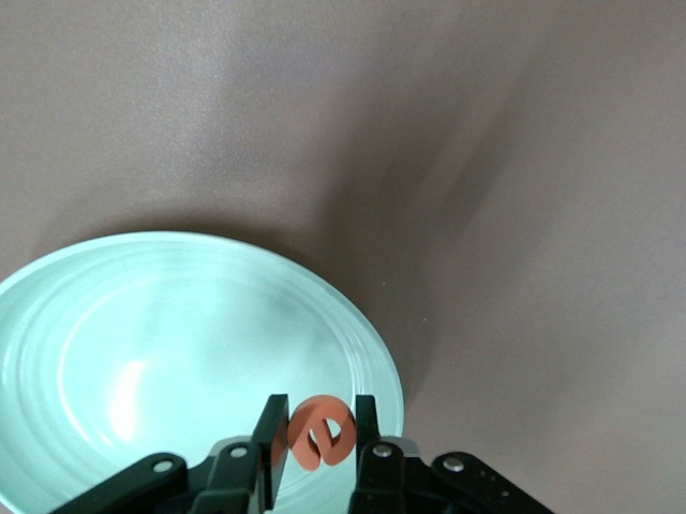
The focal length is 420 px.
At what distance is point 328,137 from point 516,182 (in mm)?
86

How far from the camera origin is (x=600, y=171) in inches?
7.35

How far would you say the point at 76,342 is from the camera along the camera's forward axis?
0.622 ft

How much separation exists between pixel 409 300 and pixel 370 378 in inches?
1.65

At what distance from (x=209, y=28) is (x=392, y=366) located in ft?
0.508

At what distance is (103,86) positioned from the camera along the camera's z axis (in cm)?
15.7

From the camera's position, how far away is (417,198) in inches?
7.23

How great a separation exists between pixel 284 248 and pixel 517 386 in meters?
0.150

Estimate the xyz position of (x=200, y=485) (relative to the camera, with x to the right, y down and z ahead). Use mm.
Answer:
(-38, 59, 108)

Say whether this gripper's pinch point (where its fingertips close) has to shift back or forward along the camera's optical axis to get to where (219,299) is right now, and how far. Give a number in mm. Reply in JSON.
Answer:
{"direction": "forward", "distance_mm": 22}

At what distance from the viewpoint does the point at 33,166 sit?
0.542 ft

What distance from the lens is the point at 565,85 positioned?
0.561 feet

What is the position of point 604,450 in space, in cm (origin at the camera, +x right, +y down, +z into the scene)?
(15.9, 11.7, 25.4)

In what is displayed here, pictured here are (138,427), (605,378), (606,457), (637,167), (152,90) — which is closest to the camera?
(152,90)

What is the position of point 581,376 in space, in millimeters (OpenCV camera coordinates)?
(132, 64, 231)

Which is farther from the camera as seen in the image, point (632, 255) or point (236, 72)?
point (632, 255)

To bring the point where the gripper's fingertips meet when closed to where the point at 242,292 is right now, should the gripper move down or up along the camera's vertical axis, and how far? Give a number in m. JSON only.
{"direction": "up", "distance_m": 0.048}

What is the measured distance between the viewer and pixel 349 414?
5.96 inches

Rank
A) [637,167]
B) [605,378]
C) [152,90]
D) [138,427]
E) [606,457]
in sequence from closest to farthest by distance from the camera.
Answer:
[152,90] → [637,167] → [138,427] → [605,378] → [606,457]

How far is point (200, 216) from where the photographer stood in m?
0.178

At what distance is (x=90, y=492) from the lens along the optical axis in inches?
3.91

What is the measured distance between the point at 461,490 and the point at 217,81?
15.9cm

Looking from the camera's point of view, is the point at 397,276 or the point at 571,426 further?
the point at 571,426

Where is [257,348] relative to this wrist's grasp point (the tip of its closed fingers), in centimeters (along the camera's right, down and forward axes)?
(-3.2, -2.1, 3.4)

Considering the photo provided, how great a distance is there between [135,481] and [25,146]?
0.138 meters

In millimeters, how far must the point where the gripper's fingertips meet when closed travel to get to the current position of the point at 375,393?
44

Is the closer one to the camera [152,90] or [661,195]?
[152,90]
